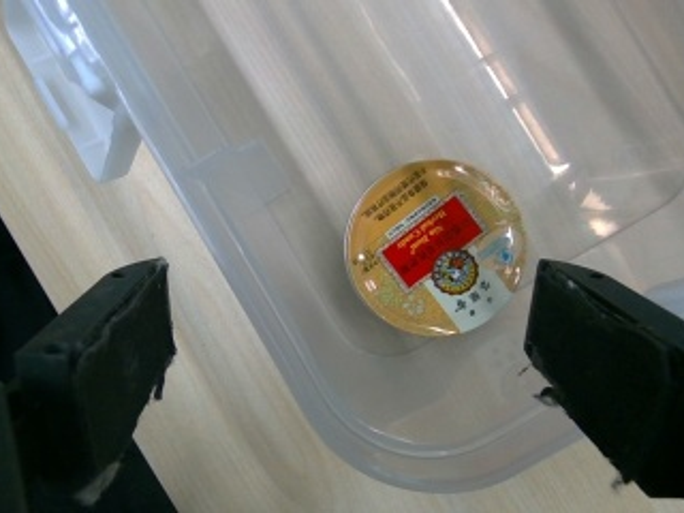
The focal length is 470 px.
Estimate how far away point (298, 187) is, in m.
0.209
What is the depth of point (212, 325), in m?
0.212
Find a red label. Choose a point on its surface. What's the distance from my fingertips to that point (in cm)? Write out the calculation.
Where the fingertips would meet: at (345, 283), depth ~ 11.2 cm
Red label: at (441, 249), depth ~ 18.0 cm
Forward = object depth - fingertip depth = 18.0 - 11.2 = 6.8 cm
Right of the fingertips ~ 4.2 cm
Down from the fingertips ~ -0.9 cm
Distance = sqrt(forward**2 + right**2 + down**2) = sqrt(6.8**2 + 4.2**2 + (-0.9)**2) = 8.0 cm
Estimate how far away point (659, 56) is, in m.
0.199
